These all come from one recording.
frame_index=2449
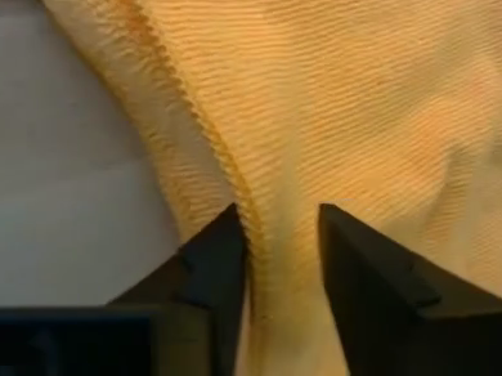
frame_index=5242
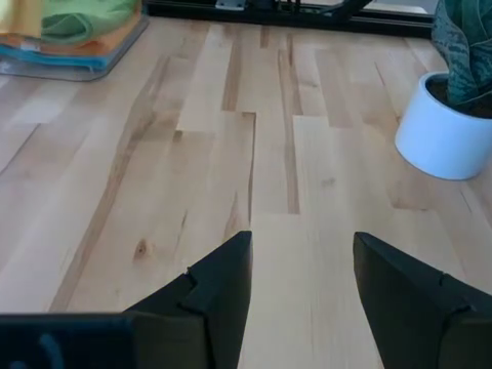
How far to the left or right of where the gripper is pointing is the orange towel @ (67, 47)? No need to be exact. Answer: 27 cm left
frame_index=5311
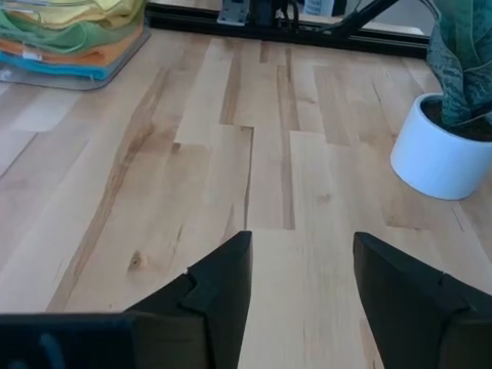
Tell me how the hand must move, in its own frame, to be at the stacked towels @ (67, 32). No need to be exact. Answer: 26 cm left, then 10 cm up, then 33 cm forward
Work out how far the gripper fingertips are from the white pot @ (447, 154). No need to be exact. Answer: 27 cm
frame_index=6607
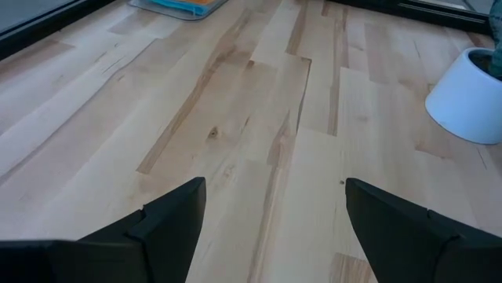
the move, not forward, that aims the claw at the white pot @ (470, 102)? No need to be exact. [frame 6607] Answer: 24 cm right, then 0 cm up
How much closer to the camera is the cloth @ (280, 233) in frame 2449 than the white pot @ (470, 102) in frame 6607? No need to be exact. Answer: 18 cm
